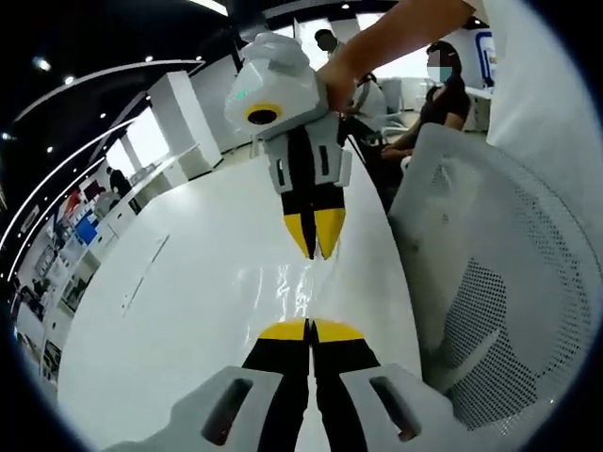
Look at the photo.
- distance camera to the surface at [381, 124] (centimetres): 138.5
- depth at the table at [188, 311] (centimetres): 27.5
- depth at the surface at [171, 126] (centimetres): 320.2
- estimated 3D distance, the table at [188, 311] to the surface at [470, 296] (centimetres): 39.6
